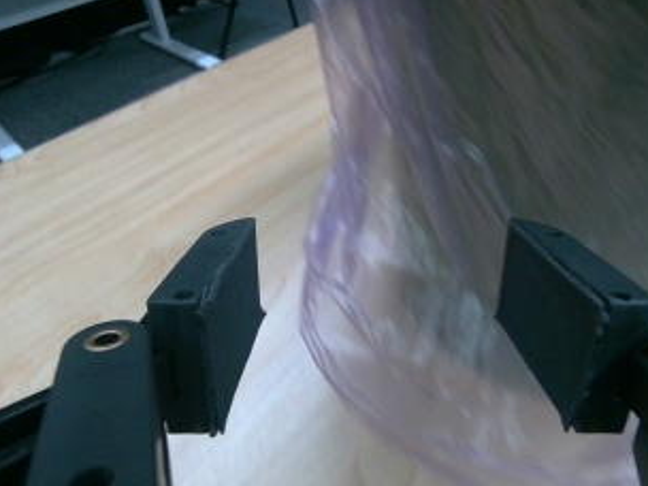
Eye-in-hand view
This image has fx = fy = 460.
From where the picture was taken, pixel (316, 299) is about 25.6 cm away.
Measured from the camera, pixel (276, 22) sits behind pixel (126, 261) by 181.7 cm.
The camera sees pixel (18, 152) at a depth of 144.4 cm.
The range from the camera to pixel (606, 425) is 7.6 cm.
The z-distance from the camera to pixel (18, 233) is 30.4 cm.
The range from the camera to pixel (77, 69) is 185.1 cm.
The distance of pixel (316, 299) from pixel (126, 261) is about 11.9 cm.
